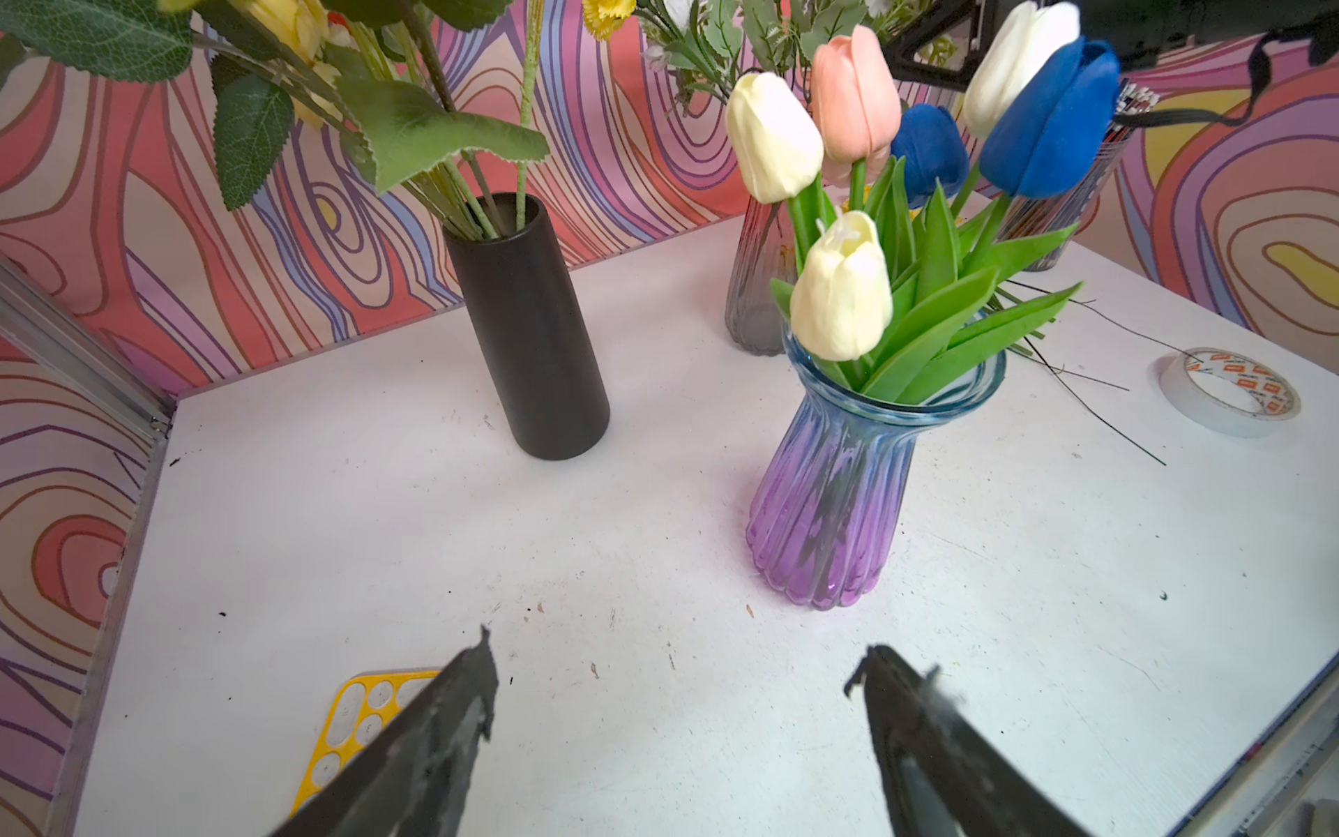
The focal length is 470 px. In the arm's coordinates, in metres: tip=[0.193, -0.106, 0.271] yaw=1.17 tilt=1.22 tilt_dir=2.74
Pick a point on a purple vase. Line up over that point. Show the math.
Purple vase: pixel (820, 530)
Spot straight below the gripper: (680, 810)
Gap right in the image ≈ 0.089 m
Gap up in the image ≈ 0.120 m
Image right, in the arm's axes = (cos(yaw), sin(yaw)) = (cos(1.17), sin(1.17)) = (0.390, 0.921)
Image up, in the arm's axes = (-sin(yaw), cos(yaw)) = (-0.921, 0.390)
Move = gap right × image right + gap up × image up = 0.089 × (0.390, 0.921) + 0.120 × (-0.921, 0.390) = (-0.076, 0.129) m
New position = tip + move = (0.193, -0.106) + (-0.076, 0.129) = (0.117, 0.023) m
Distance to move = √((-0.076)² + 0.129²) = 0.150 m
Lined up already (within 0.02 m)? 0.150 ≥ 0.02, so no
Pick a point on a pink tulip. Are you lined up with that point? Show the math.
Pink tulip: pixel (858, 106)
Spot straight below the gripper: (680, 810)
Gap right in the image ≈ 0.075 m
Gap up in the image ≈ 0.180 m
Image right, in the arm's axes = (cos(yaw), sin(yaw)) = (cos(1.17), sin(1.17)) = (0.390, 0.921)
Image up, in the arm's axes = (-sin(yaw), cos(yaw)) = (-0.921, 0.390)
Move = gap right × image right + gap up × image up = 0.075 × (0.390, 0.921) + 0.180 × (-0.921, 0.390) = (-0.137, 0.139) m
New position = tip + move = (0.193, -0.106) + (-0.137, 0.139) = (0.056, 0.033) m
Distance to move = √((-0.137)² + 0.139²) = 0.195 m
Lined up (within 0.02 m)? 0.195 ≥ 0.02, so no
